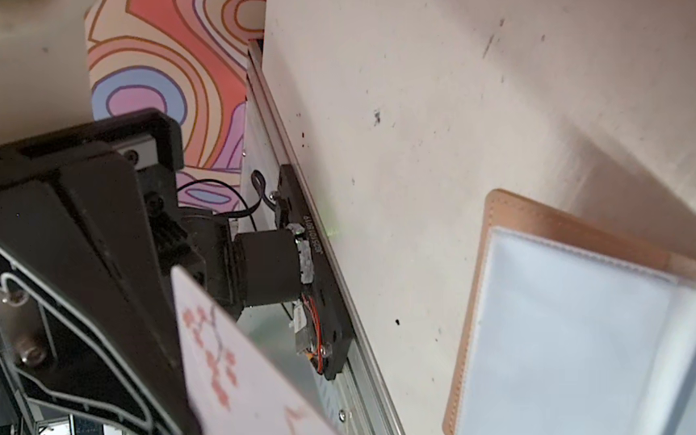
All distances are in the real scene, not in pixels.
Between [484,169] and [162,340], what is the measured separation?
0.539 feet

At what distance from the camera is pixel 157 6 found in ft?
2.036

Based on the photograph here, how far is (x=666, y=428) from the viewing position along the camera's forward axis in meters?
0.156

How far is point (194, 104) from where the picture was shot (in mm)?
706

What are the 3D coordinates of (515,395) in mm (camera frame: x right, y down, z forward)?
(57, 59, 192)

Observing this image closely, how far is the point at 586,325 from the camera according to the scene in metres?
0.172

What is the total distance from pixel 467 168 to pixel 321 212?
0.231m

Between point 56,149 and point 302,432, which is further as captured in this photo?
point 56,149

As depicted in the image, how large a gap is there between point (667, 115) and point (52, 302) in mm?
174

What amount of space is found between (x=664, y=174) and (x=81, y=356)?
0.582ft

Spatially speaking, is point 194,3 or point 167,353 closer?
point 167,353

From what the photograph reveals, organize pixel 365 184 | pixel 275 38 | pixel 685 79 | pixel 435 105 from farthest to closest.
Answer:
1. pixel 275 38
2. pixel 365 184
3. pixel 435 105
4. pixel 685 79

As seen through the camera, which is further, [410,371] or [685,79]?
[410,371]

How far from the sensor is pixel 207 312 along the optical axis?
101 mm

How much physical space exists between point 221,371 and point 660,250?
134 mm

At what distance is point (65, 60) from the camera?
5.96 inches

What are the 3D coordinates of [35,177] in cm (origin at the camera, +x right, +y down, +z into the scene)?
(-8.7, -1.0, 14.4)

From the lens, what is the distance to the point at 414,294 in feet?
1.034

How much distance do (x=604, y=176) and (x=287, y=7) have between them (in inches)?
15.64

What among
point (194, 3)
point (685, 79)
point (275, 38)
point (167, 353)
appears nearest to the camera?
point (167, 353)

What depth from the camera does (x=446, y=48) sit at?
0.874ft

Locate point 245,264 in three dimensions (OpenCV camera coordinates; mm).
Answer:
(-92, 39, 462)

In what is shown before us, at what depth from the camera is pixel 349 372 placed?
432mm
